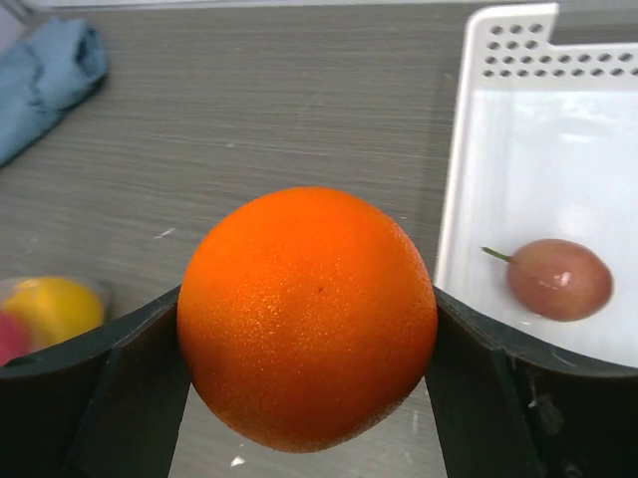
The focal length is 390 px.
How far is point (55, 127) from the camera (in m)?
0.539
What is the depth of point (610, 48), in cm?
31.9
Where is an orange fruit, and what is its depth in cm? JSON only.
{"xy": [306, 308], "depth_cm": 9.2}
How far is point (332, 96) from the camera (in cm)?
43.3
